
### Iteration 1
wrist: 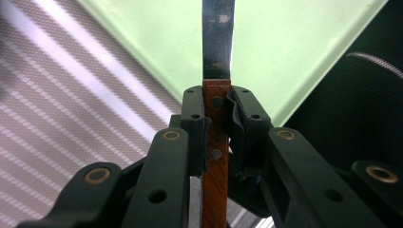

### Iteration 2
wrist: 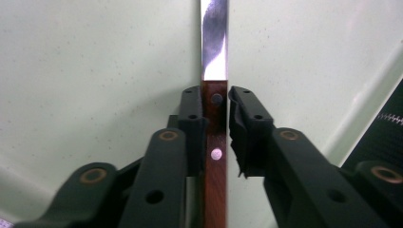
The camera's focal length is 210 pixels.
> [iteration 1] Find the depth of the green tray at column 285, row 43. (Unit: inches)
8.7 inches
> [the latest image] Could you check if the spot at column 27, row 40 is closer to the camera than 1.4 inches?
No
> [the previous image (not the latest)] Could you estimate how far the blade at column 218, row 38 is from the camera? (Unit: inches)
3.8 inches
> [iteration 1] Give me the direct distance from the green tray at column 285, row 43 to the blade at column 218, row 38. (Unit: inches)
6.1 inches
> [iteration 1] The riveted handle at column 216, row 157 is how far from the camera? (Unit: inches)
4.0 inches
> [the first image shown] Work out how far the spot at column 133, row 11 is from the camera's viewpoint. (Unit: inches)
6.6 inches
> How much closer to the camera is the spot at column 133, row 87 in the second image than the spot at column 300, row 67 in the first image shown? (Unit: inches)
5.2 inches
